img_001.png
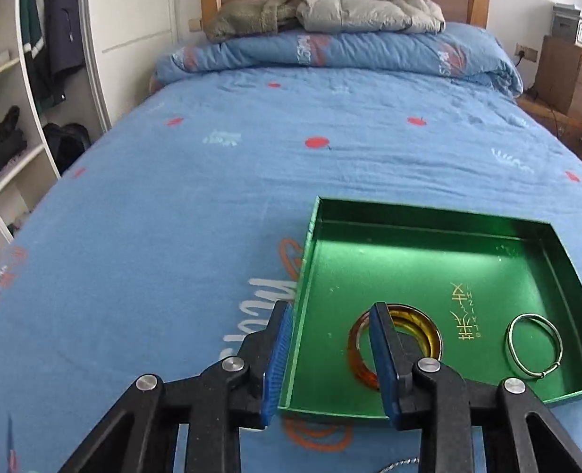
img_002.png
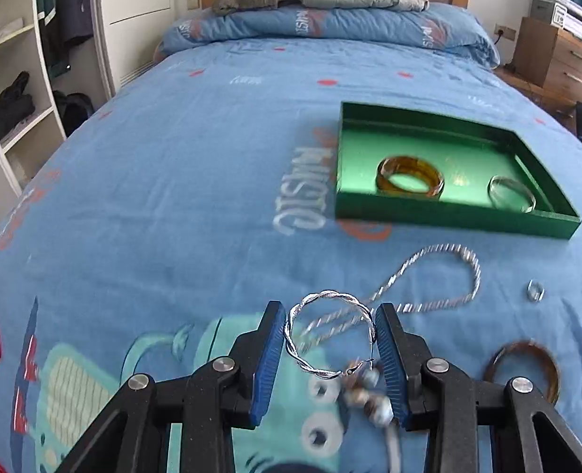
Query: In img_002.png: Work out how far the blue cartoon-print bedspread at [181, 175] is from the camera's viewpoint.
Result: 34.1 centimetres from the camera.
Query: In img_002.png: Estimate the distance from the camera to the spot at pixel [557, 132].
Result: 47.2 centimetres.
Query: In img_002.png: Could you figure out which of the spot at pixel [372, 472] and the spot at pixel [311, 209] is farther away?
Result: the spot at pixel [311, 209]
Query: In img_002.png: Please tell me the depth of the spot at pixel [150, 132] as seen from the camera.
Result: About 44.4 centimetres from the camera.
